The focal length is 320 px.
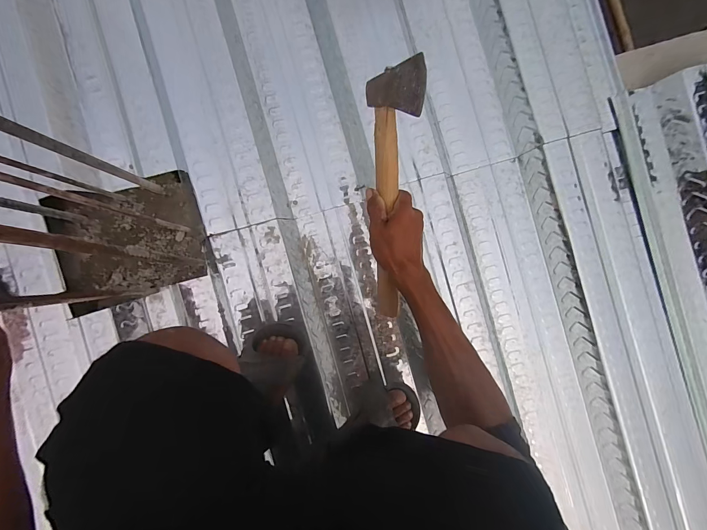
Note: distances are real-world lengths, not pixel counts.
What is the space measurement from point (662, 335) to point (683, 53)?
0.624 meters

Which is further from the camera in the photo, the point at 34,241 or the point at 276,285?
the point at 276,285

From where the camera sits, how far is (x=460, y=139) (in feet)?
2.166

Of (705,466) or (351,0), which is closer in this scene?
(351,0)

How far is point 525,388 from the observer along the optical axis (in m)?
0.664

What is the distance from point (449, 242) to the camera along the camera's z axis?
0.614m

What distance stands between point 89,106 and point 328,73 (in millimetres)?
456

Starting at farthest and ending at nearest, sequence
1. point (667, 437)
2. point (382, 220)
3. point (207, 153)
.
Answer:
point (667, 437), point (207, 153), point (382, 220)

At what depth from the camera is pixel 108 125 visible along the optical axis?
0.605 m

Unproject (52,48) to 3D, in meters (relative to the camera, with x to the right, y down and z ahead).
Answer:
(-0.542, -0.390, 0.579)

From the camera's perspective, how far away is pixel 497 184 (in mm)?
666

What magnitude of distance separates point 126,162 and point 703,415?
1.287 meters

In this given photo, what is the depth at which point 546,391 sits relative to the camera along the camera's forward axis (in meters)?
0.667

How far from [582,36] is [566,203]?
375mm

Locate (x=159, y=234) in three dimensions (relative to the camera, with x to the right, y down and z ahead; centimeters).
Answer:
(-36.9, -5.8, 61.2)

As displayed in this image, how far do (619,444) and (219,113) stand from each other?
1003 mm

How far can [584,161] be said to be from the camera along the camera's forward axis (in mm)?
632

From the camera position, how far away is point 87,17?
1.991 feet

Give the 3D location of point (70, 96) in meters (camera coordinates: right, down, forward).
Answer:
(-0.518, -0.308, 0.587)

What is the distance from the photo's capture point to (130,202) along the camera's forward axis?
613 millimetres

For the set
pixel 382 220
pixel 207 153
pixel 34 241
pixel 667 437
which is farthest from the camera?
pixel 667 437

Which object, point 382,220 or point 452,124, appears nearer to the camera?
point 382,220

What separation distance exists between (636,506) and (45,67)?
1.377 m
